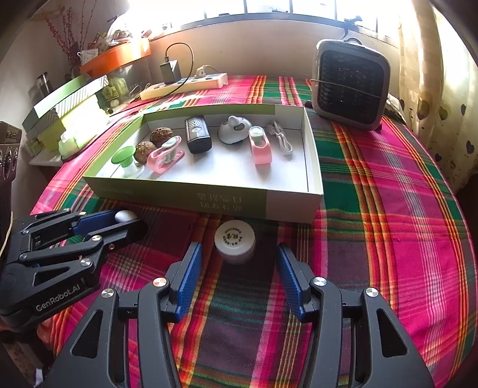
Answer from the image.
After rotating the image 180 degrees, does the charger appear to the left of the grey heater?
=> no
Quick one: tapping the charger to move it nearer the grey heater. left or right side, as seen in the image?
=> left
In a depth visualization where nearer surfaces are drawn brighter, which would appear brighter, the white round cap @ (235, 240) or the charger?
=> the white round cap
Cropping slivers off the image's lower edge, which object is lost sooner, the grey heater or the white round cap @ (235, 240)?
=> the white round cap
